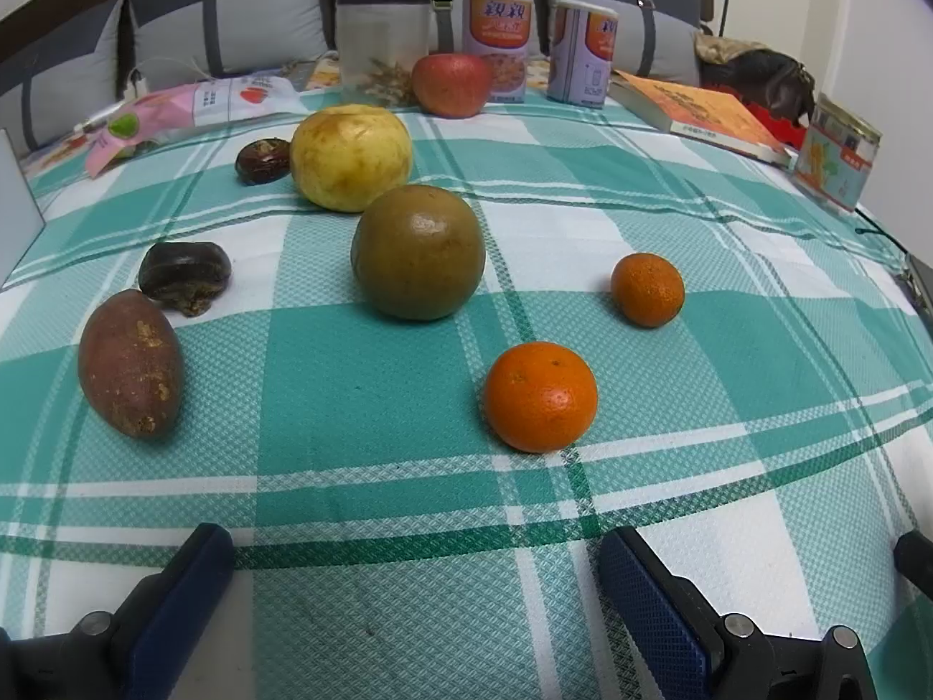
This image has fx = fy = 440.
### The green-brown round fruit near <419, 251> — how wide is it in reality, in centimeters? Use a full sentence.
Width-wise, the green-brown round fruit near <419, 251> comes in at 4.5 centimeters.

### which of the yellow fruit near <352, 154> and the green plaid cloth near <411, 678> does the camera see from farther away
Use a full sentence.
Given the yellow fruit near <352, 154> and the green plaid cloth near <411, 678>, the farther one from the lens is the yellow fruit.

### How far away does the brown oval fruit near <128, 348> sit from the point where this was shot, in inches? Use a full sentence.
Relative to the camera, the brown oval fruit near <128, 348> sits at a depth of 4.4 inches.

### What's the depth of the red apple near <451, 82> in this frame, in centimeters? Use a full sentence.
The red apple near <451, 82> sits 27.9 centimeters from the camera.

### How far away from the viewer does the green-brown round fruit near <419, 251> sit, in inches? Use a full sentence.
The estimated depth of the green-brown round fruit near <419, 251> from the camera is 5.2 inches.

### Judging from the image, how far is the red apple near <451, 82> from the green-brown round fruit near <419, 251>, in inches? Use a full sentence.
The distance of the red apple near <451, 82> from the green-brown round fruit near <419, 251> is about 9.9 inches.

